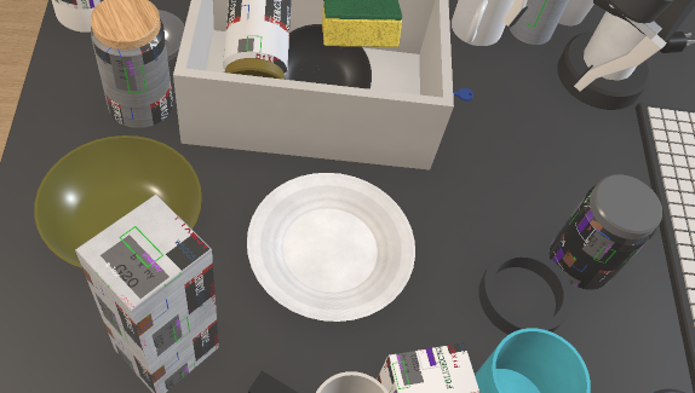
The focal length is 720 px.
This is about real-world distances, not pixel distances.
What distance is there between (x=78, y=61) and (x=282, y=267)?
0.388 metres

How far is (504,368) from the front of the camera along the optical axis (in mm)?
748

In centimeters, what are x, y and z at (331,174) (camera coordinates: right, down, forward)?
(-1.9, -2.5, 83.6)

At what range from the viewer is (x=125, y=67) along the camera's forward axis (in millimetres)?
767

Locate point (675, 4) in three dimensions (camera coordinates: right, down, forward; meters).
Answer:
(0.371, -0.218, 0.821)

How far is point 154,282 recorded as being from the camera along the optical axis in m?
0.535

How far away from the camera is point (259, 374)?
0.701m

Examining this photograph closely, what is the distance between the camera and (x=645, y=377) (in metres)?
0.767

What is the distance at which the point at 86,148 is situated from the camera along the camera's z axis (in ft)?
2.568

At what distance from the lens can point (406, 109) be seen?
2.583 feet

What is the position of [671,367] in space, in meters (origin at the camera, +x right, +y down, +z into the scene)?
(0.344, 0.181, 0.778)

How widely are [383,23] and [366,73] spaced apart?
0.080 m

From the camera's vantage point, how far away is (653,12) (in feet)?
1.747

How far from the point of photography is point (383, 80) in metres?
0.946
